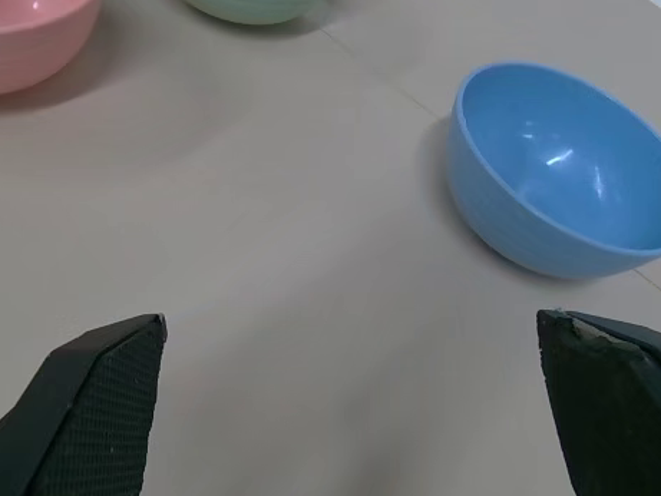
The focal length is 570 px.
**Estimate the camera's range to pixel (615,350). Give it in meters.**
Roughly 0.077 meters.

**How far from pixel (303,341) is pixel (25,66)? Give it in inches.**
Roughly 6.7 inches.

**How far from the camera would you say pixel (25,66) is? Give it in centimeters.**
Roughly 24.0 centimeters.

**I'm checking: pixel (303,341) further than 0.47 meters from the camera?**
No.

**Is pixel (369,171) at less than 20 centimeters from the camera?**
No.

